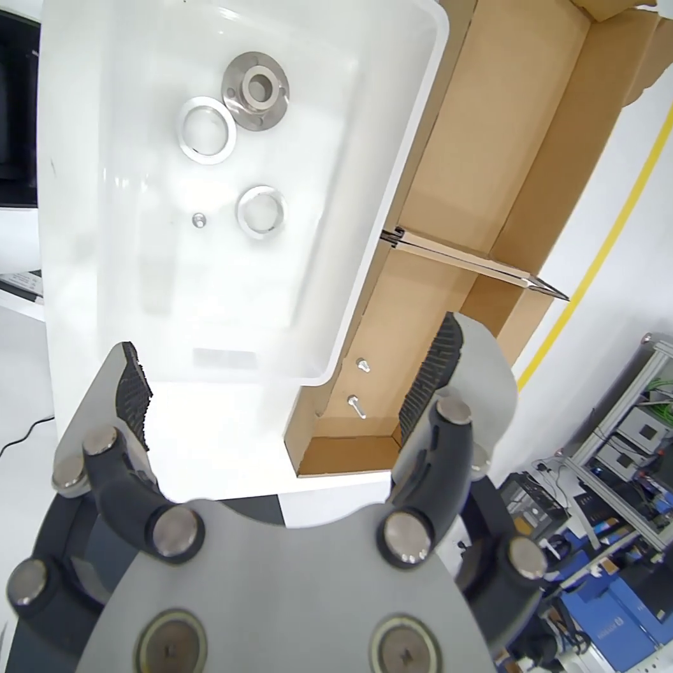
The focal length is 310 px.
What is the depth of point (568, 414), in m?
2.21
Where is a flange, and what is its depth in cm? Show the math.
Position in the image: (257, 88)
Edges: (227, 108), (284, 74)
Apparent size = sqrt((284 - 227)^2 + (108 - 74)^2) = 66 px
True size ≈ 5.4 cm
Distance from the camera = focal length * true size / apparent size = 310 * 5.4 / 66 = 25.4 cm
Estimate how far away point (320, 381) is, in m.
0.29
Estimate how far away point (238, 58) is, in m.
0.23
